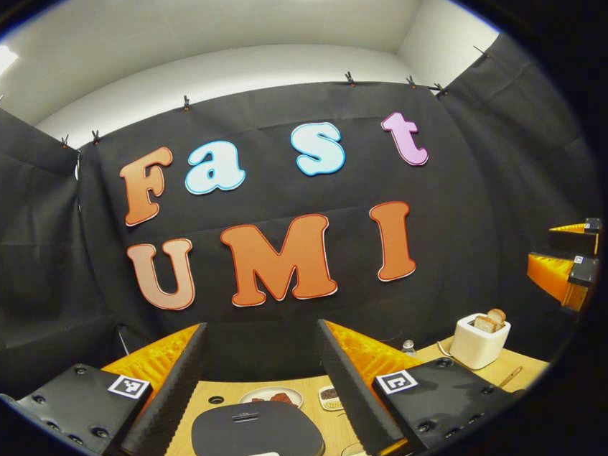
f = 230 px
Report the depth value at the spot at [252, 78]. [inches] Round it.
Answer:
Around 48 in.
From this vantage point, how far off is the spot at [185, 168] in inches? Round it.
Answer:
31 in from the camera.
Give me the depth of the spot at [95, 110]. [inches] Round it.
Answer:
I'd say 34 in.
